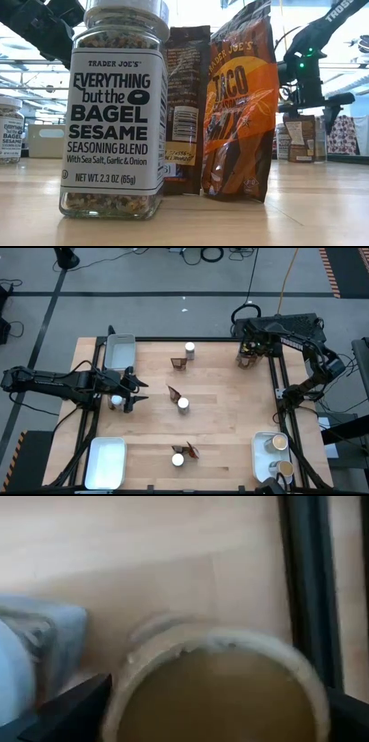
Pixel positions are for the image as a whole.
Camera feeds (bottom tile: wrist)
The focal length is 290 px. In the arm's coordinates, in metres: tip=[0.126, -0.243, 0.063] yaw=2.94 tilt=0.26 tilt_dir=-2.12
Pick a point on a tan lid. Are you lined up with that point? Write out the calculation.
Tan lid: pixel (219, 713)
Spot straight below the gripper: (199, 682)
Gap right in the picture: about 0.000 m
Gap up in the picture: about 0.001 m
Picture right, in the arm's axes = (cos(yaw), sin(yaw)) = (cos(2.94), sin(2.94)) = (-0.980, 0.200)
Picture up, in the arm's axes = (-sin(yaw), cos(yaw)) = (-0.200, -0.980)
Move = gap right * picture right + gap up * picture up = 0.000 * (-0.980, 0.200) + 0.001 * (-0.200, -0.980) = (0.000, -0.001) m
New position = tip + move = (0.126, -0.243) + (0.000, -0.001) = (0.126, -0.244) m
Length of the move = sqrt(0.000^2 + (-0.001)^2) = 0.001 m
Lined up (within 0.02 m)? 0.001 < 0.02, so yes
